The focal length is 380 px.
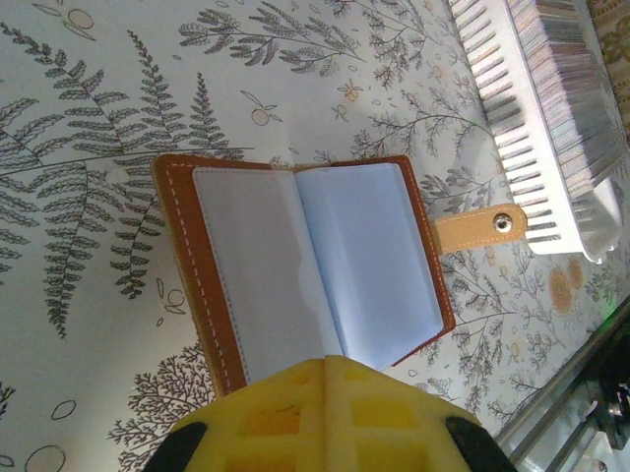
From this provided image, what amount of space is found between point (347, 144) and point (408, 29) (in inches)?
4.58

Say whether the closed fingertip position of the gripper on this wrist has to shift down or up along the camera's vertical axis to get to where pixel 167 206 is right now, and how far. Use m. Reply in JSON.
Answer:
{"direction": "up", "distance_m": 0.043}

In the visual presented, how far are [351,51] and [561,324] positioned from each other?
27.1cm

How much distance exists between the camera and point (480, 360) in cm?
23.8

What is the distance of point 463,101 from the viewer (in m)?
0.284

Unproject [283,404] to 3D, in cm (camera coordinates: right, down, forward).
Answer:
(-0.6, 3.1, 7.1)

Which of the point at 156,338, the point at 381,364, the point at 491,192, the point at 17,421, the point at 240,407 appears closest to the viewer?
the point at 240,407

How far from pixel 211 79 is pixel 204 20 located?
2.8 cm

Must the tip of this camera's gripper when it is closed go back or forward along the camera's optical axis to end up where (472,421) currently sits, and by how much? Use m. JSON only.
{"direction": "back", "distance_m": 0.032}

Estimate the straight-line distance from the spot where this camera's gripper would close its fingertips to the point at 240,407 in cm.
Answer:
3.0

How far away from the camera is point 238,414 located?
2.65 inches

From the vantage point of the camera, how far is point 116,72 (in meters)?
0.139

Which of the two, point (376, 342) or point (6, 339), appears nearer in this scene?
point (6, 339)

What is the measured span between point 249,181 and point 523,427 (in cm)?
24.5

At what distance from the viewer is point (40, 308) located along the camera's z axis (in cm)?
11.3

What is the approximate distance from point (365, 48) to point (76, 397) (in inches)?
8.70

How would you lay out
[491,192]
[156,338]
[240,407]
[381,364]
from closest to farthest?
[240,407]
[156,338]
[381,364]
[491,192]

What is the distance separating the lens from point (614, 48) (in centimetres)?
57.4

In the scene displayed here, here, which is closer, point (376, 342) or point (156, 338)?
point (156, 338)

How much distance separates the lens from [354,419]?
71 millimetres

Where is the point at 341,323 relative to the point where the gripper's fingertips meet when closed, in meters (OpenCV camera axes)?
(0.008, 0.004, 0.076)

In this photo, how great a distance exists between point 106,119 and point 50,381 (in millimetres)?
87

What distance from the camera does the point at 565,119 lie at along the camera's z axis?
0.842 ft

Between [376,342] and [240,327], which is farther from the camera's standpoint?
[376,342]

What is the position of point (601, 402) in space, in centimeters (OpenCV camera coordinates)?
(23.4, 13.7, 31.3)

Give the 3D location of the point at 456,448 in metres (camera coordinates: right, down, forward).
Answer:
(0.020, 0.031, 0.055)

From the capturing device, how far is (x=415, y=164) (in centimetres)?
23.5
